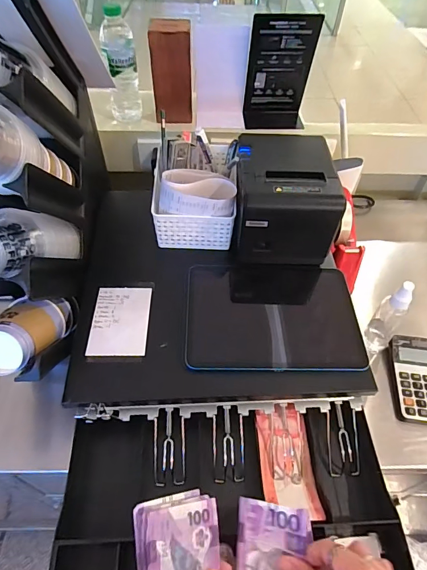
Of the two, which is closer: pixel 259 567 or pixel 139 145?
pixel 259 567

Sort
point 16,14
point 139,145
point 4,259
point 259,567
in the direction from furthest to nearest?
point 139,145
point 16,14
point 4,259
point 259,567

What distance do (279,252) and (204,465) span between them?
323 millimetres

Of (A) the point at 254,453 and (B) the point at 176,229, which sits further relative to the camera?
(B) the point at 176,229

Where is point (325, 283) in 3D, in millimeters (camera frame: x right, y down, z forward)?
(186, -3, 627)

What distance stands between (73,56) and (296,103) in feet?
1.535

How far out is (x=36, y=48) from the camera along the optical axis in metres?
0.523

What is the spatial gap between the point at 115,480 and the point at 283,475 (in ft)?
0.706

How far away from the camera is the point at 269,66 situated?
737mm

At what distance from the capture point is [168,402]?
1.691 ft

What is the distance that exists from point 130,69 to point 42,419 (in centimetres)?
66.4

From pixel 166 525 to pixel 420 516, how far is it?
1248 millimetres

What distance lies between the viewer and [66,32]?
50.9cm

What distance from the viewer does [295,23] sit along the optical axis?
0.665 m

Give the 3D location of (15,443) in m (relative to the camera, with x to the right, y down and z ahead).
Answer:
(-0.310, 0.248, 0.591)

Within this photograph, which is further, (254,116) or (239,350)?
(254,116)

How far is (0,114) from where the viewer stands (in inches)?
16.22

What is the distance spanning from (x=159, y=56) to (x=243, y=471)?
706 millimetres

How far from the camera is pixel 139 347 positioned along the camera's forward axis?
0.521 meters

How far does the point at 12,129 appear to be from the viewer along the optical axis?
1.382 ft

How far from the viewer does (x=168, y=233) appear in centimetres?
61.1

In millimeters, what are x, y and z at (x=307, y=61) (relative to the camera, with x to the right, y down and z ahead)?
(181, -431, 732)

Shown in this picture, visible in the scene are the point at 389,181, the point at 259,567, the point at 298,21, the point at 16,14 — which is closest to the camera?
the point at 259,567
